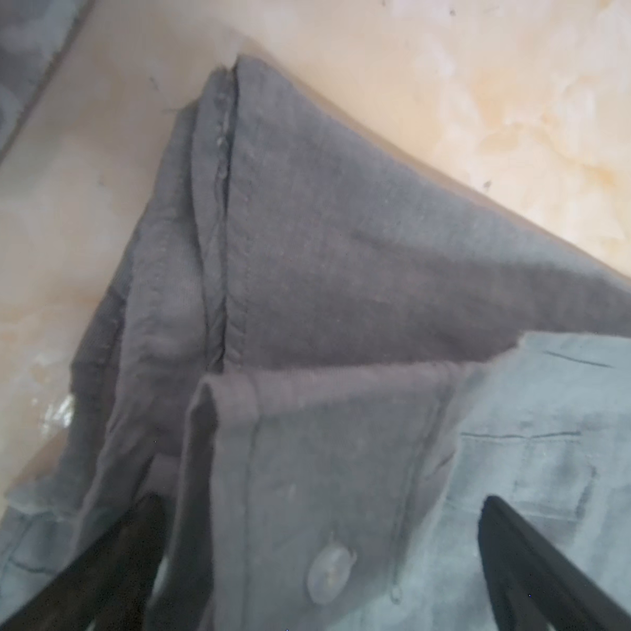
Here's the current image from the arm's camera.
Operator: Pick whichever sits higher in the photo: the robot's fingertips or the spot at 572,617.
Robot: The robot's fingertips
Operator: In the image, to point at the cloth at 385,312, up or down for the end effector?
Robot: Up
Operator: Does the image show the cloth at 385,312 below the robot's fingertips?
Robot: No
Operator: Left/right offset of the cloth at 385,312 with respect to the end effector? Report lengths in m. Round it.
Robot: 0.02 meters right
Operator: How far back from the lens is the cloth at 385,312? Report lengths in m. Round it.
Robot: 0.11 meters
